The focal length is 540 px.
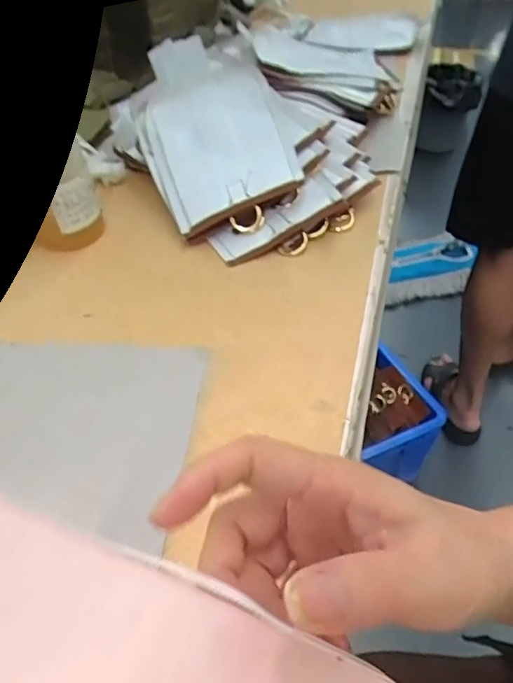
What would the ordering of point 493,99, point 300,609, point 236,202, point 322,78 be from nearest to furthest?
point 300,609 → point 236,202 → point 322,78 → point 493,99

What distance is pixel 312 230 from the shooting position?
49.5 cm

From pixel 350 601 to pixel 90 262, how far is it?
0.400m

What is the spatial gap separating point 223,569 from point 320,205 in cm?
36.3

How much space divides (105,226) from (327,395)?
28.7 cm

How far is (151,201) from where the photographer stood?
0.542 m

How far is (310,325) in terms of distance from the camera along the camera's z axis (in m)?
0.420

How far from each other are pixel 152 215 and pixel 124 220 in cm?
2.8

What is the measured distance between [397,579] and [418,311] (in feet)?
4.585

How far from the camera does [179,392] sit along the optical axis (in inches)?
14.56

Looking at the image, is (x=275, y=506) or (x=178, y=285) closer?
(x=275, y=506)

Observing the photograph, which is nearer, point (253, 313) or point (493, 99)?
point (253, 313)

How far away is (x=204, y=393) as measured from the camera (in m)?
0.373

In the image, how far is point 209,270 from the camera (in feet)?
1.551

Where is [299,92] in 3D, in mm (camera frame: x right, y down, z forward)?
(50, -289, 630)

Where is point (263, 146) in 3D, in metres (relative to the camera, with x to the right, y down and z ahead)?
(0.007, -0.182, 0.507)

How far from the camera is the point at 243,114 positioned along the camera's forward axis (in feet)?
1.699

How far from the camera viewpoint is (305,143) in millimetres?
511

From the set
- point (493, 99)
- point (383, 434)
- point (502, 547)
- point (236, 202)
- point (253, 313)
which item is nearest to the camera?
point (502, 547)

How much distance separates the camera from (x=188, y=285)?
466 mm

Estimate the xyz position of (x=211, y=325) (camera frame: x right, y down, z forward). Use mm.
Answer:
(-35, -12, 421)

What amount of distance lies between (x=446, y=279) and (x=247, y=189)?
3.963ft

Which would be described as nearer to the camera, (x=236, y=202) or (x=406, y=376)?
(x=236, y=202)
